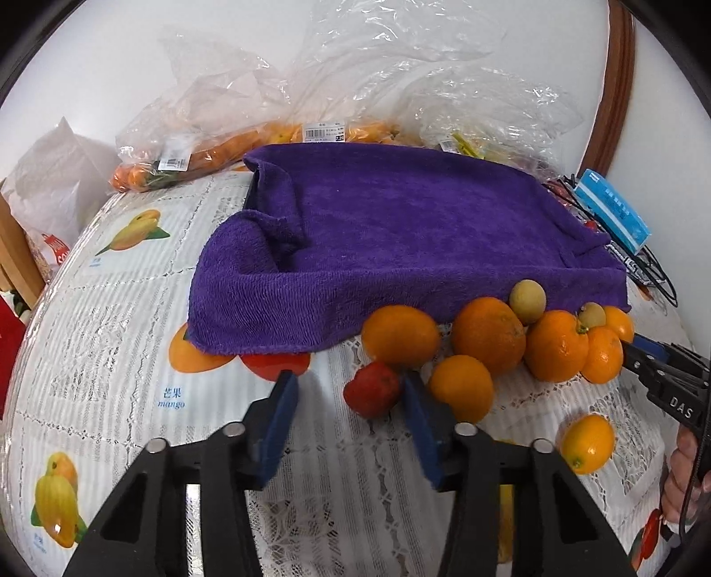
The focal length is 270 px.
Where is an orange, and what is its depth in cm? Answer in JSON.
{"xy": [487, 331], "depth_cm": 11.6}
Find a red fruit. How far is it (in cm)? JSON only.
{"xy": [371, 393], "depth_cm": 10.4}
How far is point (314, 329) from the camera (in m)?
0.123
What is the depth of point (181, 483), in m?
0.060
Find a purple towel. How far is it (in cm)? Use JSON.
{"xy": [344, 231], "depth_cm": 19.7}
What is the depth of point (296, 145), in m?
0.238
